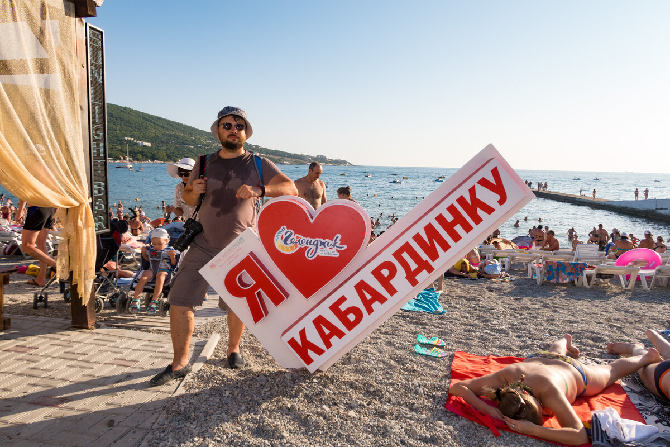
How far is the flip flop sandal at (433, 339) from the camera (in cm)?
411.7
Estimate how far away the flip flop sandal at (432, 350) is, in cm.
381.8
